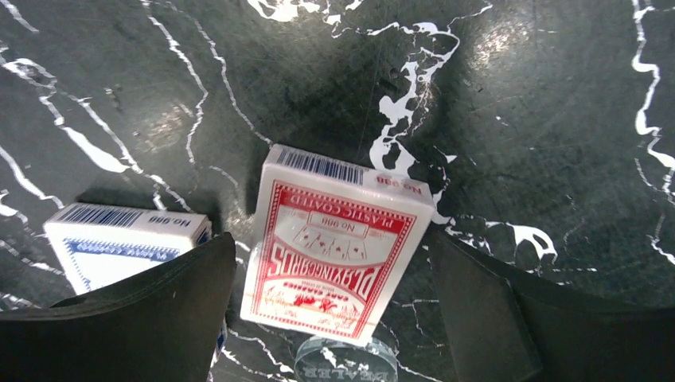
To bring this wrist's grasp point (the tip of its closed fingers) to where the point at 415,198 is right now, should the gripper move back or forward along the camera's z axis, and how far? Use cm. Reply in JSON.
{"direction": "back", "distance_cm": 2.0}

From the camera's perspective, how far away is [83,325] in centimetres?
5.9

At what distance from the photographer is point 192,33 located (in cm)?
11.9

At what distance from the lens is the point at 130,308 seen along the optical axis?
72 millimetres

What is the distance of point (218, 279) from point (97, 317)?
63 millimetres

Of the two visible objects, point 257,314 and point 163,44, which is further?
point 257,314

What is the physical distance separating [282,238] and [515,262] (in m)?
0.109

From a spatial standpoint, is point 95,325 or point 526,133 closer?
point 95,325

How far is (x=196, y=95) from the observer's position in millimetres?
130

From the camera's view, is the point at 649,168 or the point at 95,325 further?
the point at 649,168

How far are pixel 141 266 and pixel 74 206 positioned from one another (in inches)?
1.65

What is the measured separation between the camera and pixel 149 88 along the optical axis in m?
0.130

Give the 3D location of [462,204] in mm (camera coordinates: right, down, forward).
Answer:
(53, 4, 147)

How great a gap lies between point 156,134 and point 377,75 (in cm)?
9.2

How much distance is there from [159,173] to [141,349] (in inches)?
3.67

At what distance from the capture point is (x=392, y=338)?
0.199m

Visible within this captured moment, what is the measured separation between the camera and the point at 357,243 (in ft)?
0.458

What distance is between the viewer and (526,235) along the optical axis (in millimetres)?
153

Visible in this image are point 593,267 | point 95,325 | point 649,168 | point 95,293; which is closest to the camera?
point 95,325

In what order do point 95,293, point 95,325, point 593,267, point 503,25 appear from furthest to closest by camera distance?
point 593,267 > point 503,25 > point 95,293 > point 95,325

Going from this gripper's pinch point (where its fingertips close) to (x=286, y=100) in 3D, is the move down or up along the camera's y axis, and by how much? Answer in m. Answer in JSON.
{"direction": "up", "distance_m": 0.054}

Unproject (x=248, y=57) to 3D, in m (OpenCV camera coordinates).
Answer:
(-0.032, -0.048, 0.122)

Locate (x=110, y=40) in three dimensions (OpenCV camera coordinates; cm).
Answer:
(-8.1, -5.5, 12.2)

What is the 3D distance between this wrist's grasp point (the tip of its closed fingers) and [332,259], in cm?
0.9

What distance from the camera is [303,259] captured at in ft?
0.479

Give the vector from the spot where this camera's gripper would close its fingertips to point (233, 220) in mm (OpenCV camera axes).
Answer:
(-47, -7, 12)
